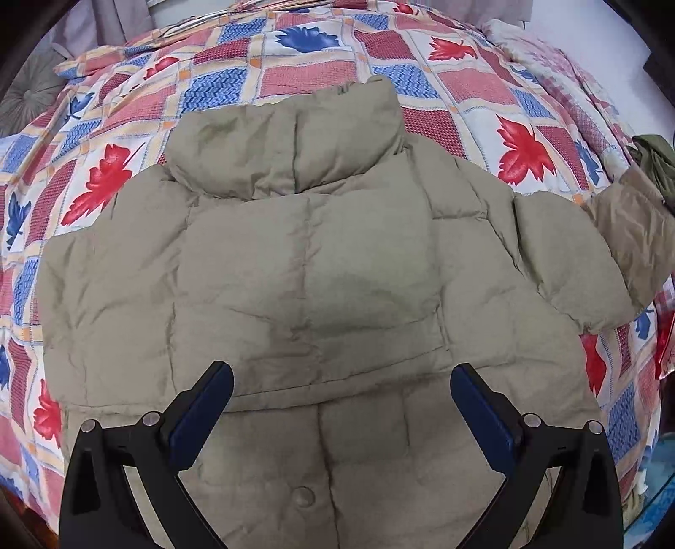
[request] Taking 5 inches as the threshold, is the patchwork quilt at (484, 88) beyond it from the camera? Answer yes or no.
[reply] Yes.
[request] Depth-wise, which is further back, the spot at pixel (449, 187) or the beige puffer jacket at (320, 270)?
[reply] The spot at pixel (449, 187) is the farther one.
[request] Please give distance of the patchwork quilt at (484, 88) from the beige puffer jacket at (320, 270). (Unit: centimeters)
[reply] Best guess: 43.6 centimeters.
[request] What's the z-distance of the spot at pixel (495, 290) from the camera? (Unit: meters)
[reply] Looks like 0.184 meters.
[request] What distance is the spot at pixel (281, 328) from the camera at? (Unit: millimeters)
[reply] 161 millimeters.
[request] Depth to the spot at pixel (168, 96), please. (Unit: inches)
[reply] It's roughly 9.9 inches from the lens.
